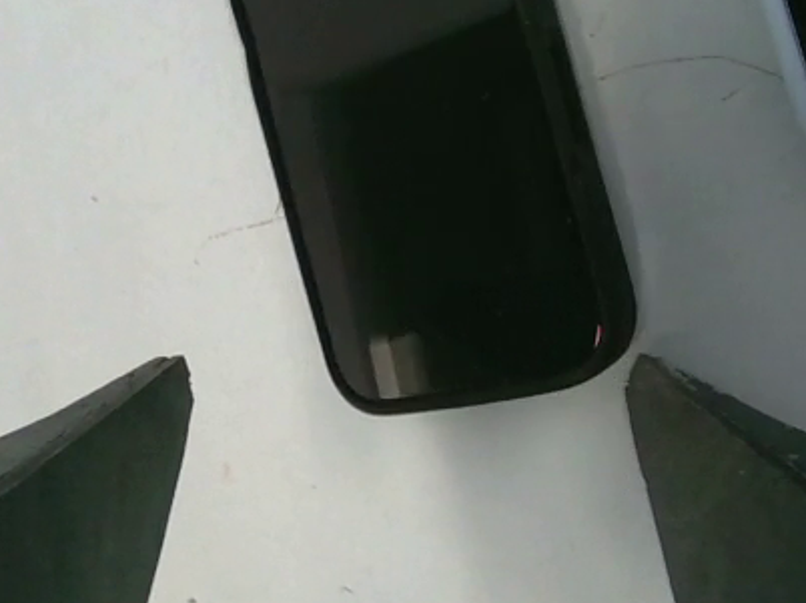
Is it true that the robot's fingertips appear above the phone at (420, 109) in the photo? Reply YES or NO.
NO

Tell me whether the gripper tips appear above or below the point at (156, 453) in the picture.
above

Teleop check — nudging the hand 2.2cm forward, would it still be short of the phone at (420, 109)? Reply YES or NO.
YES

